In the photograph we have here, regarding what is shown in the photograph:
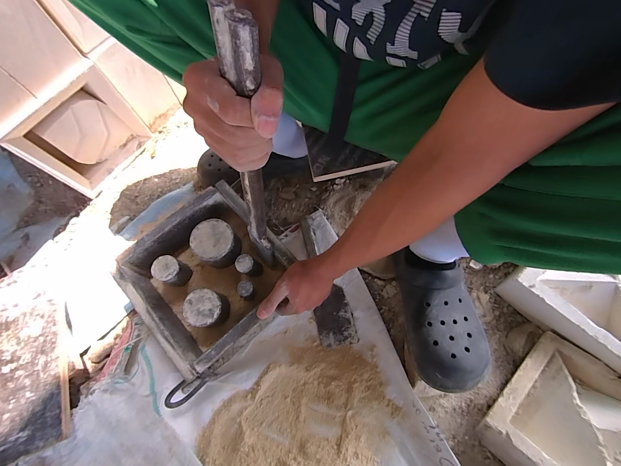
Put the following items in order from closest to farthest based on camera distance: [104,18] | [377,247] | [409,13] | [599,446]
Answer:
[409,13] → [377,247] → [104,18] → [599,446]

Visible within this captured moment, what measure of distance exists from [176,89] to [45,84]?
0.846 ft

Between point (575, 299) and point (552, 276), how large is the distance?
1.69 inches

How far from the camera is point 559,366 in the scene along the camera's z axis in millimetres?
428

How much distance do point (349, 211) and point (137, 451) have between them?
0.571 meters

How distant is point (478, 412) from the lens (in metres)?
0.455

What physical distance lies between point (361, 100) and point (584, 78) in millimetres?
243

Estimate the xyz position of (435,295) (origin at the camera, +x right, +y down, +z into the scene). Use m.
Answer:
(0.185, 0.092, 0.402)

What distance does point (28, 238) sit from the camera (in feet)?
1.923

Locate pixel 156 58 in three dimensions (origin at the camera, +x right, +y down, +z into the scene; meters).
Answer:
(-0.218, -0.246, 0.382)

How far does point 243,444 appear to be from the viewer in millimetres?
448

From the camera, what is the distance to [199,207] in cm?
48.4

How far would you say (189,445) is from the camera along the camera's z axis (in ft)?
1.468

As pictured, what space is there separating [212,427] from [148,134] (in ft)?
2.102

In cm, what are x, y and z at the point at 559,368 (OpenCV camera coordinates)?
(39.3, 21.4, 42.7)

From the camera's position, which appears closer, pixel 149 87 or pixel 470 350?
pixel 470 350

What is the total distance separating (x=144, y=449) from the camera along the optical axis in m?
0.440

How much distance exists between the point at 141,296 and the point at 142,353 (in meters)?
0.157

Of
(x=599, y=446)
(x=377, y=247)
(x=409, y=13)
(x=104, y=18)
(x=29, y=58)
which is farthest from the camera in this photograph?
(x=29, y=58)

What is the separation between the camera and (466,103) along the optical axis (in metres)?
0.178

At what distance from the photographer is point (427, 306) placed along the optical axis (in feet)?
1.303

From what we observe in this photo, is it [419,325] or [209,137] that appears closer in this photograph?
[209,137]

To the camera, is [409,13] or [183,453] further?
[183,453]
